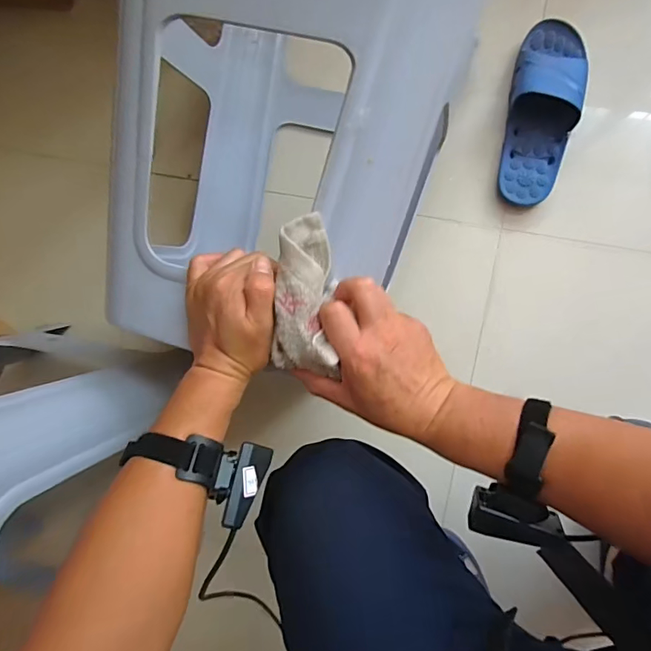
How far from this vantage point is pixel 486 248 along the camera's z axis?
2.331 feet

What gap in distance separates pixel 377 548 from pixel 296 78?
727 millimetres

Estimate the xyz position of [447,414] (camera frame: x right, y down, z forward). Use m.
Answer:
(0.102, 0.071, 0.385)

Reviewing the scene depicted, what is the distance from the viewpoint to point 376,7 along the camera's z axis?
38.9cm

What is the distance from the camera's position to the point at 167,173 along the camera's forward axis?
81.1 cm

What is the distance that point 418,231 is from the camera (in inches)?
27.43

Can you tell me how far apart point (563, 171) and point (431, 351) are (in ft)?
6.365

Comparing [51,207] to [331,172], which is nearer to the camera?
[331,172]

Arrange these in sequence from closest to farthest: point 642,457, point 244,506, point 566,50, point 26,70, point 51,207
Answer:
point 642,457 → point 244,506 → point 566,50 → point 26,70 → point 51,207

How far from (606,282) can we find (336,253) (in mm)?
476

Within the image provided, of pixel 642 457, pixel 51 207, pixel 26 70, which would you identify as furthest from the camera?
pixel 51 207

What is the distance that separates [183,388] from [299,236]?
0.171 m

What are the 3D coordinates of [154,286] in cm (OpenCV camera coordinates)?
(-17.5, -4.3, 49.5)

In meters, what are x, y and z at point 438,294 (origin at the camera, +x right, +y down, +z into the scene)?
(0.179, -0.051, 0.721)

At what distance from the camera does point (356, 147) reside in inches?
16.70

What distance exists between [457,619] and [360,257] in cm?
34.6

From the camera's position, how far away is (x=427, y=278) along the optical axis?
71.4cm

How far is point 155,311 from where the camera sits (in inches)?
19.64

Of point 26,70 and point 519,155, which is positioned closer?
point 519,155

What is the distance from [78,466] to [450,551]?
39.2 centimetres

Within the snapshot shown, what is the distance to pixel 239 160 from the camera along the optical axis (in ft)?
2.503

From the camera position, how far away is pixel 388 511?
1.473 ft
